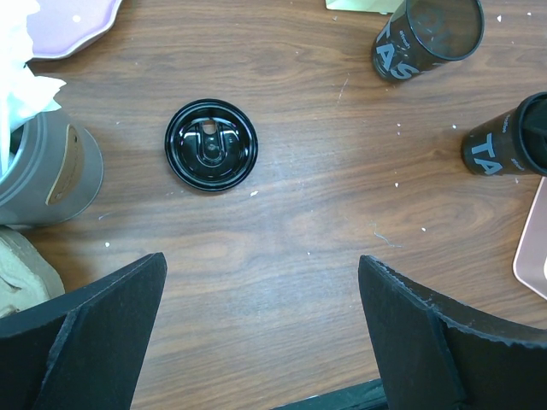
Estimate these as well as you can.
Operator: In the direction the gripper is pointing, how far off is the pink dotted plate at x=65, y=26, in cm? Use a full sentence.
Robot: The forward distance from the fingertips along the gripper's axis to the pink dotted plate at x=65, y=26 is 25.2 cm.
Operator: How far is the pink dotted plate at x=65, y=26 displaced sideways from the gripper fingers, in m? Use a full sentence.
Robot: To line the gripper up with the pink dotted plate at x=65, y=26, it needs to move 0.189 m to the left.
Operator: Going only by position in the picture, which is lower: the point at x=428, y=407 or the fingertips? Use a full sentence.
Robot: In the picture, the point at x=428, y=407 appears lower than the fingertips.
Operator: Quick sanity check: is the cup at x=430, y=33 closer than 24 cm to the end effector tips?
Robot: No.
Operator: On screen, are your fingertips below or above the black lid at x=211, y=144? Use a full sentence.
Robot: In the image, the fingertips are below the black lid at x=211, y=144.
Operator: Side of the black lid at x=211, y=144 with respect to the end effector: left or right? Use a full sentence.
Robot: Relative to the gripper, the black lid at x=211, y=144 is on the left.
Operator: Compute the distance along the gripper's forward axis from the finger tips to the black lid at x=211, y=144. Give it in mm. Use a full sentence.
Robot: Along the tool axis, the black lid at x=211, y=144 sits beyond the tool tip by 192 mm.
